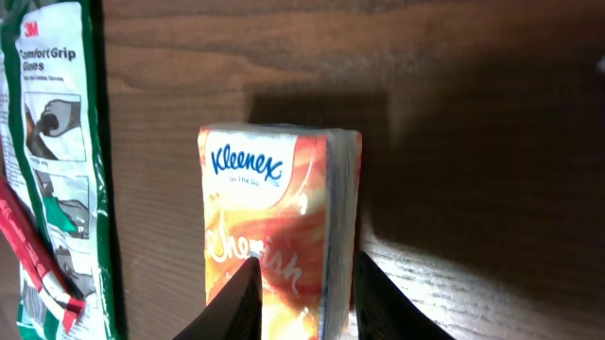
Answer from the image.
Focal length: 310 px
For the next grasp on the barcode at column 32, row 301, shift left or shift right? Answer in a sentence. For alignment with the barcode at column 32, row 301, the direction of travel is left.
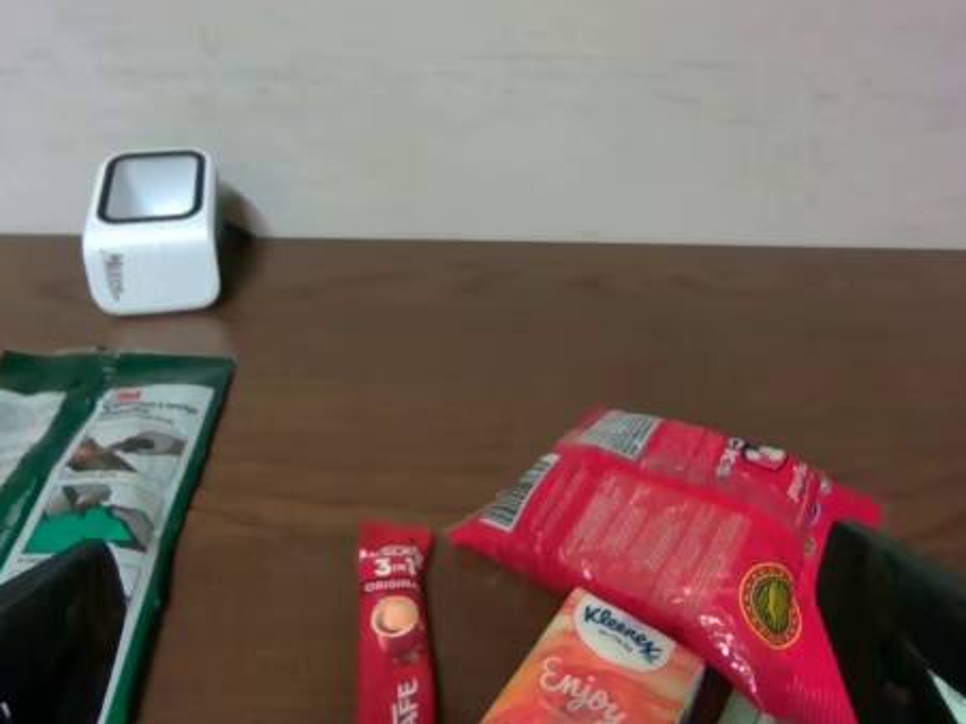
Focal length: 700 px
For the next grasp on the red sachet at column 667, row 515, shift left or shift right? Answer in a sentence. For alignment with the red sachet at column 667, row 515, the direction of travel is right.
